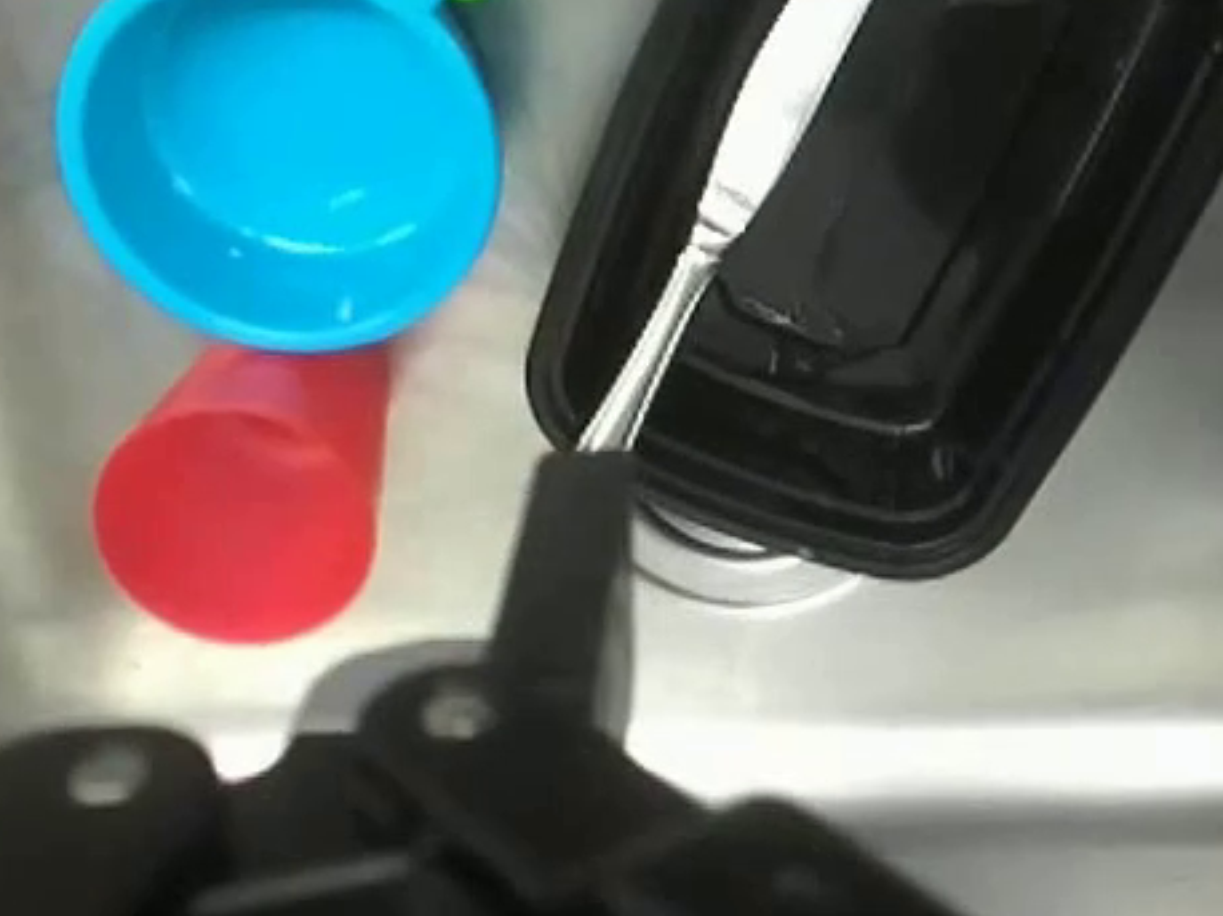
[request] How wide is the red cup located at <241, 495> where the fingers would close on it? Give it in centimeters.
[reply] ~7.9 centimeters
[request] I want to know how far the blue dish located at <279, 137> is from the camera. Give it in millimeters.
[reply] ~560 millimeters
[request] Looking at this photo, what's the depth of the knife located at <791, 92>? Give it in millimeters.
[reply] ~551 millimeters
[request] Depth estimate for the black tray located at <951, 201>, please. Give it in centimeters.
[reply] ~57.8 centimeters
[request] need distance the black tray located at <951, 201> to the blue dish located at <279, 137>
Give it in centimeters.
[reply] ~19.5 centimeters
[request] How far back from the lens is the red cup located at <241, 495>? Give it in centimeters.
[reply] ~55.4 centimeters
